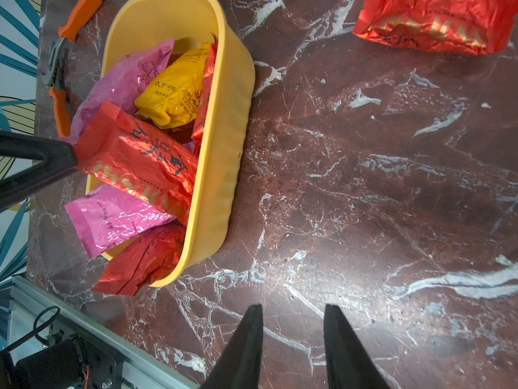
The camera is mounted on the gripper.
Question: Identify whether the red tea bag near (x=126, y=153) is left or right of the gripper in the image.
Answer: Left.

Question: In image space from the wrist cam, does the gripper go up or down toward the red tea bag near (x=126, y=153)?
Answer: Up.

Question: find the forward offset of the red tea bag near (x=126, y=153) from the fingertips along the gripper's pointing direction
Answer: 10.5cm.

